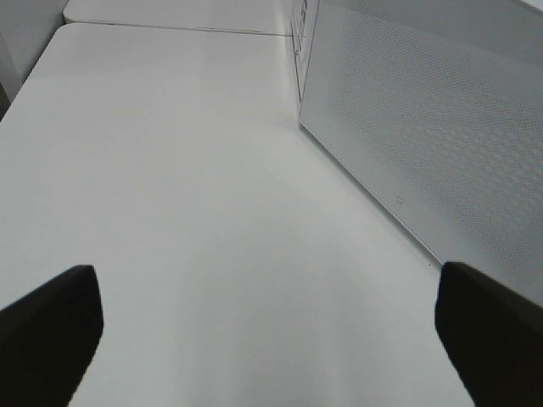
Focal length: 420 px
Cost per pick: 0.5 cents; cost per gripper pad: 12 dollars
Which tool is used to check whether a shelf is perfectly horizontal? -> A spirit level
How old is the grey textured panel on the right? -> The photo doesn't show how old the panel is, so I can't tell.
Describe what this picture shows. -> Two dark gripper fingers reach in over a plain, empty white surface, with a grey textured panel standing at the upper right.
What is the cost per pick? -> 0.5 cents
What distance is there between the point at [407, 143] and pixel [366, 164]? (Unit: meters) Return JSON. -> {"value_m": 0.07}
